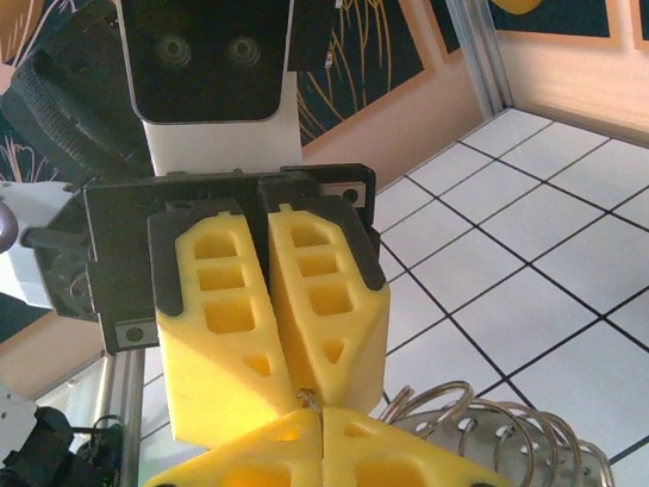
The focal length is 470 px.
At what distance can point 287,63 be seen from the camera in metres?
0.138

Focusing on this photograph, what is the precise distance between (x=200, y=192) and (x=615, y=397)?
0.362 metres

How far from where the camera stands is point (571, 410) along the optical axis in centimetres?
36.7

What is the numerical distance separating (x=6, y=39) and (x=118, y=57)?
532 millimetres

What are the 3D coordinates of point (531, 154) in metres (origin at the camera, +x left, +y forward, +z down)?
(-0.279, 0.643, -0.120)

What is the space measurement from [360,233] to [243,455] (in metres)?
0.074

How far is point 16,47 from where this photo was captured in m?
0.590

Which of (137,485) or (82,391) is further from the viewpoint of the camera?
(82,391)

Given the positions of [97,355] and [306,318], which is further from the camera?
[97,355]

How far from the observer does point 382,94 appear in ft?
2.481

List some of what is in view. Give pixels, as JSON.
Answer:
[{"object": "perforated metal tag", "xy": [504, 441]}, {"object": "keyring", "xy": [309, 397]}]

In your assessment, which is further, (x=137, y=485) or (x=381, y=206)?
(x=381, y=206)

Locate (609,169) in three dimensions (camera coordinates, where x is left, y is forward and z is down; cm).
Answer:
(-32.7, 54.8, -8.5)

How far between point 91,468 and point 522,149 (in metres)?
0.681

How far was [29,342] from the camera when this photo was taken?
2.476 ft

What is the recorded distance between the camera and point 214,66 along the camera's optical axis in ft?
0.432

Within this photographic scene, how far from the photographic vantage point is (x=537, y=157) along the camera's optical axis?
63.0cm

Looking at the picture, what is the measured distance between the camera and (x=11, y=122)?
8.21 inches
